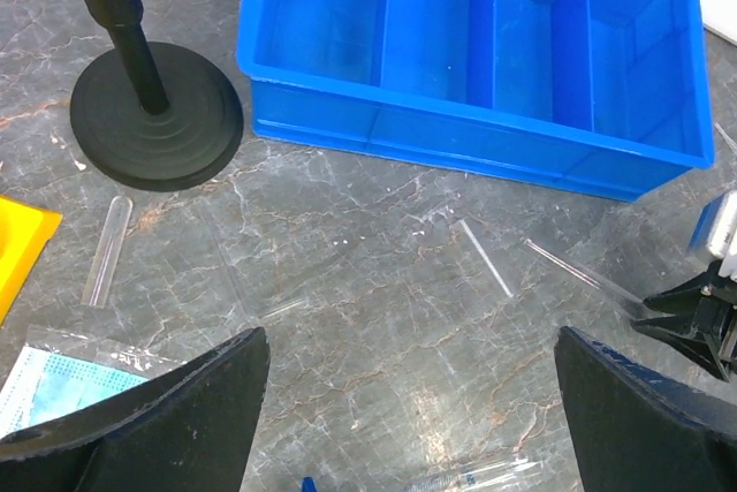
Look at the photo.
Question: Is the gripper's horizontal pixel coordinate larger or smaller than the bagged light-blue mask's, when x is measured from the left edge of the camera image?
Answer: larger

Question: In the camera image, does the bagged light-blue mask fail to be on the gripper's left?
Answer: no

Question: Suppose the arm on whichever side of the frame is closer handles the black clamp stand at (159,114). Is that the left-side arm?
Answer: yes

